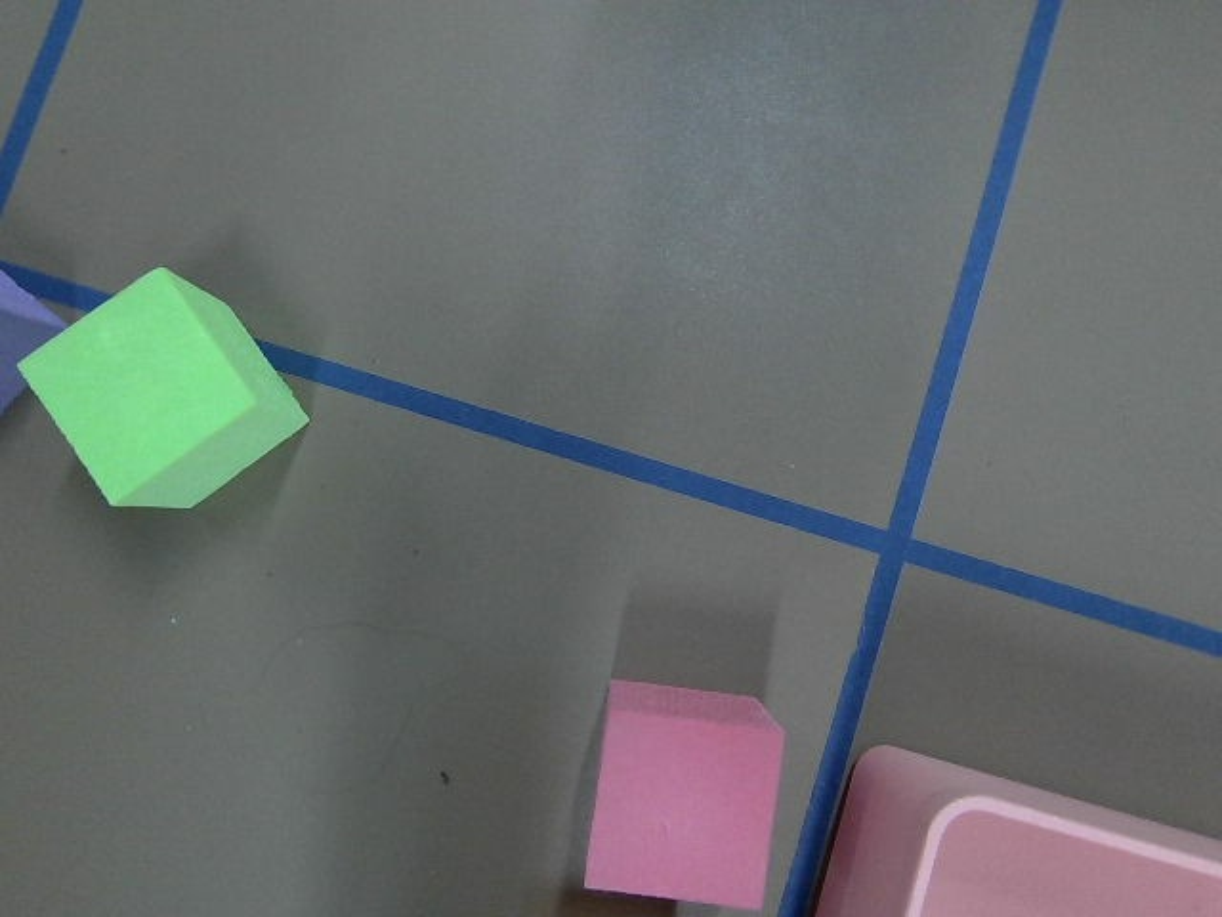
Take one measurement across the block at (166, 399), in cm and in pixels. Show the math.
Real size ≈ 8.0 cm
Edge pixels: (101, 305), (224, 482)
Apparent size = sqrt((224 - 101)^2 + (482 - 305)^2) = 216 px
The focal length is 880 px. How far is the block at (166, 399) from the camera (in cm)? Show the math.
Distance from the camera = focal length * real size / apparent size = 880 * 8.0 / 216 = 32.6 cm
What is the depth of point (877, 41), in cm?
37.5
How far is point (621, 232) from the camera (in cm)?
36.9
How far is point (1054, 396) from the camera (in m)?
0.36
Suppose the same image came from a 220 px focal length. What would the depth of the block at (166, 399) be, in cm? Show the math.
Distance from the camera = focal length * real size / apparent size = 220 * 8.0 / 216 = 8.1 cm
